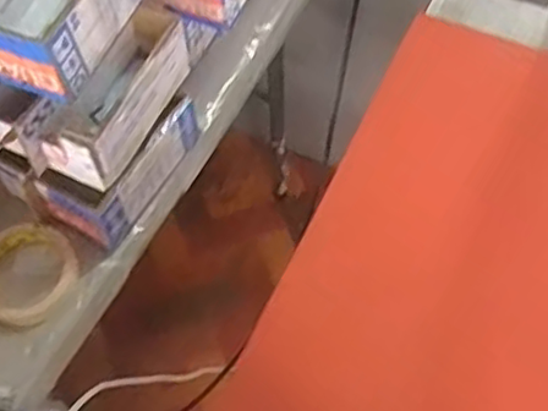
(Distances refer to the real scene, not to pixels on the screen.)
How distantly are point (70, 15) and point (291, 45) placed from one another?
0.78 meters

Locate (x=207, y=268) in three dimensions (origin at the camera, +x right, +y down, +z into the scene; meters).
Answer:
(-0.141, 0.133, 1.589)

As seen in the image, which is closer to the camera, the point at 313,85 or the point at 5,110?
the point at 5,110

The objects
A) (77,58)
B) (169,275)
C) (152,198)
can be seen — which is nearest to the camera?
(77,58)

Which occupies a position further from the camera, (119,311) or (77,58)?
(119,311)

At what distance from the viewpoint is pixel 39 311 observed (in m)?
0.69

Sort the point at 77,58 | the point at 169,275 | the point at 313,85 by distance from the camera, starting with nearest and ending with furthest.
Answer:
the point at 77,58
the point at 313,85
the point at 169,275

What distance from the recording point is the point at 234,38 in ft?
2.77

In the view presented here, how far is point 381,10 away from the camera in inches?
41.43

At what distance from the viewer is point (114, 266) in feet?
2.39

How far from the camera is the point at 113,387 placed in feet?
2.62

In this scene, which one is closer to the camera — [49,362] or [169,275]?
[49,362]

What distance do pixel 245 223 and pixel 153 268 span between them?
0.25m

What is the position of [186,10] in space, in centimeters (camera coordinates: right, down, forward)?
(-8.8, -19.5, 74.9)

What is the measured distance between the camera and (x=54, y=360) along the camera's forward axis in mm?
686

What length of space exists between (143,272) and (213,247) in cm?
17.9

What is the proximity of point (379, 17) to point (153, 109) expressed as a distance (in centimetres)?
49.0

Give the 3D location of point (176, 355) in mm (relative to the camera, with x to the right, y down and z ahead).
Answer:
(-185, 286, 1427)

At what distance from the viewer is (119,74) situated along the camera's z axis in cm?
71.9

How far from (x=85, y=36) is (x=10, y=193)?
8.77 inches

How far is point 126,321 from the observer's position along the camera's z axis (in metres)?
1.42

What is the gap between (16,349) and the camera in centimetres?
67.9

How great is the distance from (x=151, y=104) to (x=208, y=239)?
96.6 cm
